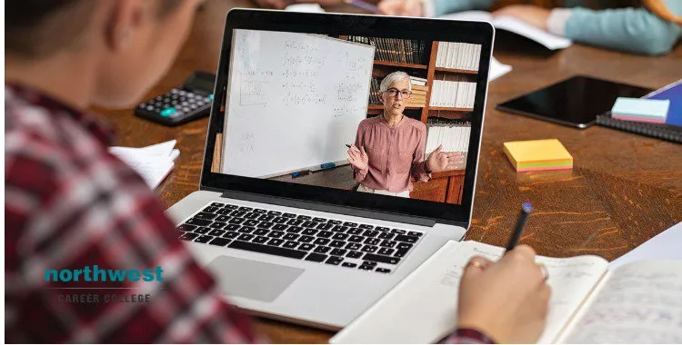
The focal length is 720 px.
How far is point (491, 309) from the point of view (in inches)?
23.4

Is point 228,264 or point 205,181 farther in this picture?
point 205,181

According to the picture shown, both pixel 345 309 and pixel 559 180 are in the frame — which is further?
pixel 559 180

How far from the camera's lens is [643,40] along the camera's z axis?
64.9 inches

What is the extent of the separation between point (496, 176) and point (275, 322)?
0.49m

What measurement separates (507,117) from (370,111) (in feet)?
1.61

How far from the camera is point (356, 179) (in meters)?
0.91

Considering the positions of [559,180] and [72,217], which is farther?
[559,180]

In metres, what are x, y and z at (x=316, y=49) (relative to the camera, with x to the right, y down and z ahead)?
(-0.03, -0.16, 0.95)

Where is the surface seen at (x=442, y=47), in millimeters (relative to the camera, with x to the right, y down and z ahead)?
(127, -156, 904)

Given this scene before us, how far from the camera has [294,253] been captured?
0.81m

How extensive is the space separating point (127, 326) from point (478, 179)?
29.6 inches

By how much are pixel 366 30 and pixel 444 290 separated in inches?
15.1

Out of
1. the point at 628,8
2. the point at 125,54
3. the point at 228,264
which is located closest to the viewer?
the point at 125,54

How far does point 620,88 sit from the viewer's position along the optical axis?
4.61ft

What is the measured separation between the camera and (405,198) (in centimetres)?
89

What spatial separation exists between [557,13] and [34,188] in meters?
1.63

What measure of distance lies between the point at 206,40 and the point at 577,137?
103 cm

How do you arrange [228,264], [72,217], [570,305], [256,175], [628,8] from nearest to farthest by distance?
[72,217] < [570,305] < [228,264] < [256,175] < [628,8]

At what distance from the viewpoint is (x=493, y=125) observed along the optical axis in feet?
4.19

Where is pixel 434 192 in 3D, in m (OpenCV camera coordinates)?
(0.11, 0.02, 0.88)

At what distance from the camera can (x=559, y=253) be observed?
84 cm

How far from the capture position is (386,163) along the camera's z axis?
2.94ft
